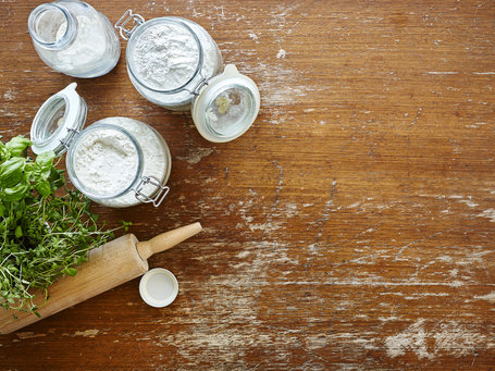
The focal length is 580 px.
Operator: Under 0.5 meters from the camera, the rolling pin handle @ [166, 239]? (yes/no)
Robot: No.
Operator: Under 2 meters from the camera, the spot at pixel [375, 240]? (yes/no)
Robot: Yes.
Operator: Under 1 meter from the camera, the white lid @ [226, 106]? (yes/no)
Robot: Yes.
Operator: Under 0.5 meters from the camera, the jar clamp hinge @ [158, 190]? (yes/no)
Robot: No.
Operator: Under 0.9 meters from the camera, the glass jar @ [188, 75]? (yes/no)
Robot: Yes.
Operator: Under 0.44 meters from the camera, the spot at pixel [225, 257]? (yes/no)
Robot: No.
